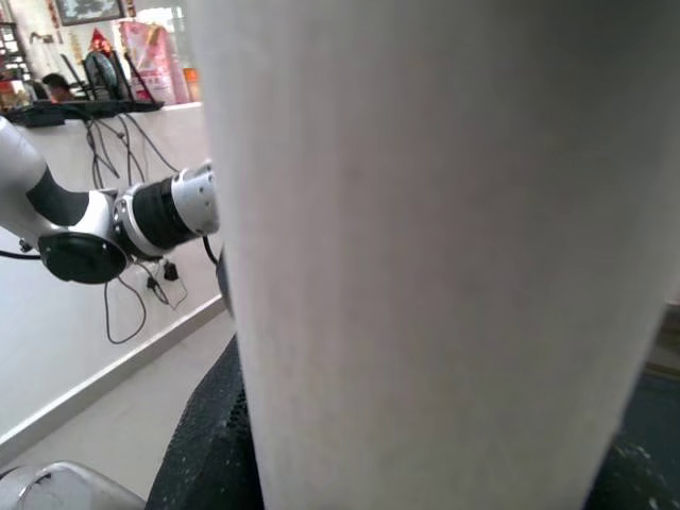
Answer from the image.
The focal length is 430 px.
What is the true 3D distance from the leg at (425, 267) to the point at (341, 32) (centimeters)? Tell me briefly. As the crow flies, the leg at (425, 267) to the point at (341, 32) is 2.6 cm.
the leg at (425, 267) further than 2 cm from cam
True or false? True.
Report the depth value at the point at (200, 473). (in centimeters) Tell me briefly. The point at (200, 473) lies at roughly 6.2 cm from the camera.
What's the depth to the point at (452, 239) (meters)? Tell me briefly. Relative to the camera, the point at (452, 239) sits at a depth of 0.047 m.
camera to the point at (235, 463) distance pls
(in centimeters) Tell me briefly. The range from the camera to the point at (235, 463) is 6.5 cm.
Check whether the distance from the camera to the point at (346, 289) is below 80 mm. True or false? True.
